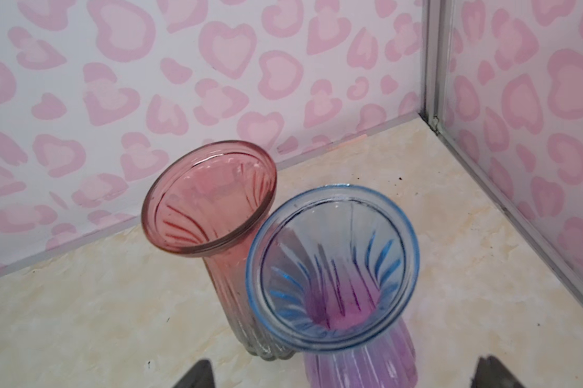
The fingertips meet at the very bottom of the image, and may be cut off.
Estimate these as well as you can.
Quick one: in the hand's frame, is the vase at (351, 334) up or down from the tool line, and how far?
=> 2.3 in down
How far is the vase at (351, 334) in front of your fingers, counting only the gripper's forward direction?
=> About 2.5 in
